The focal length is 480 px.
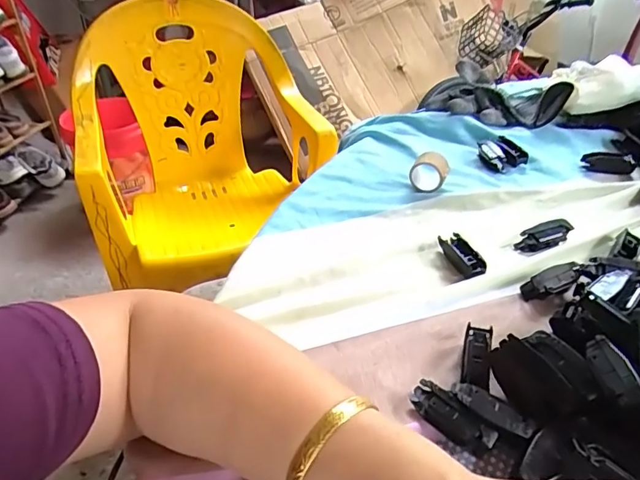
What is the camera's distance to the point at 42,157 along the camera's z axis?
2.089 metres

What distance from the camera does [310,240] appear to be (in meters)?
0.418

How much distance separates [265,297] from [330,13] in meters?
2.025

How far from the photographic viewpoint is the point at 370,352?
1.032ft

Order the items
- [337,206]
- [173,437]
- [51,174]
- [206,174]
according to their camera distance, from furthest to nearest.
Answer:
[51,174] → [206,174] → [337,206] → [173,437]

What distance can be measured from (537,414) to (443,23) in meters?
2.210

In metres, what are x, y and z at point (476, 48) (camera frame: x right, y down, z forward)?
(0.651, -0.802, 2.022)

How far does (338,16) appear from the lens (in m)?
2.112

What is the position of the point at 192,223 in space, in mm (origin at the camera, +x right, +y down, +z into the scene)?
(-344, -46, 1311)

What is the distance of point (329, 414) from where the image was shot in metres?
0.205

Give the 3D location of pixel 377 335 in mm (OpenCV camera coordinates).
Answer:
(39, 65, 327)

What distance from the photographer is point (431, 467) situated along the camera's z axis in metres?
0.175

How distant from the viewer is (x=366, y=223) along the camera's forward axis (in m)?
0.433

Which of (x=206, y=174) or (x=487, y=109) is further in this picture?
(x=206, y=174)

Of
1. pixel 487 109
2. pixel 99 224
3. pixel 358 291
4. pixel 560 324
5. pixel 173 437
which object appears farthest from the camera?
pixel 99 224

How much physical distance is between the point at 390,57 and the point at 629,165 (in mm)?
1804

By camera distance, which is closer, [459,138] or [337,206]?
[337,206]

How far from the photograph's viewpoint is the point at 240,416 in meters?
0.220

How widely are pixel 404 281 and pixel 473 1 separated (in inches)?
94.36

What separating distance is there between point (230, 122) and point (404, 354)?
1186 mm

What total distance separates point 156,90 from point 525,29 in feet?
5.115

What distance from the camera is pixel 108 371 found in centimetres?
24.7

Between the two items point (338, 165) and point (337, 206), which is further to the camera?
point (338, 165)
